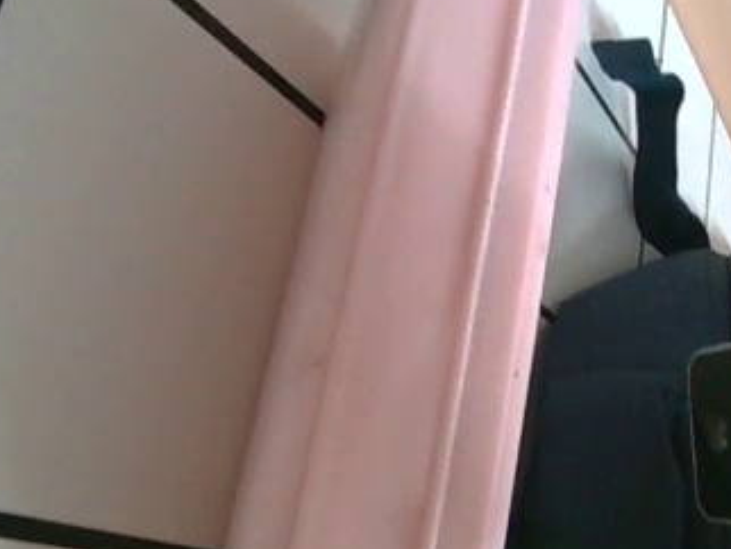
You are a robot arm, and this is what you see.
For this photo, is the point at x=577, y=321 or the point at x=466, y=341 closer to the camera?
point at x=466, y=341
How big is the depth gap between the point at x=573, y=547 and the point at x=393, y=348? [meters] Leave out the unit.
0.092
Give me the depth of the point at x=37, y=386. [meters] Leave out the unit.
0.146
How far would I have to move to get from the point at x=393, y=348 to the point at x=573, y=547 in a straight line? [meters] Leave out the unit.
0.121
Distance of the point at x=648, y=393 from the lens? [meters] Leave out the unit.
0.246
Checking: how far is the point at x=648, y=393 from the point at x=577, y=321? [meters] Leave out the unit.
0.055
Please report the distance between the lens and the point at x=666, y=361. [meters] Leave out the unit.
0.269
